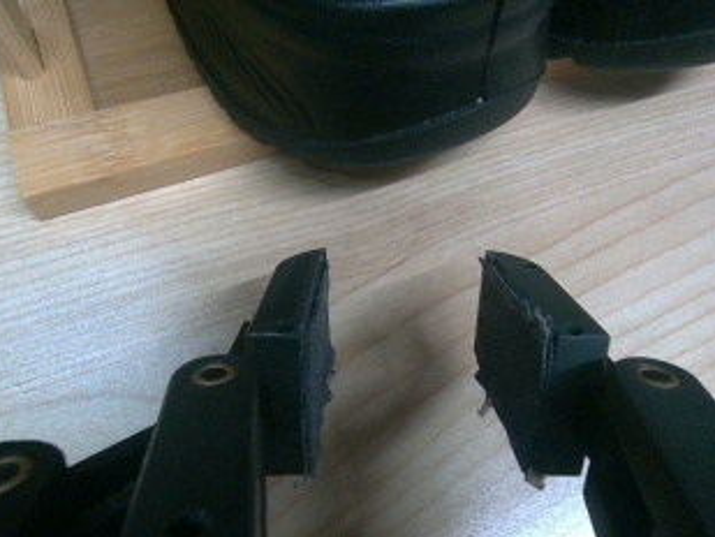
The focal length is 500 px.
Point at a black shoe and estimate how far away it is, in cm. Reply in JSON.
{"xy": [359, 82], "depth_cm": 9.7}
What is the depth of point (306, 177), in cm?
13.5
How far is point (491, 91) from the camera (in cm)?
10.6
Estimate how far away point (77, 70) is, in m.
0.131
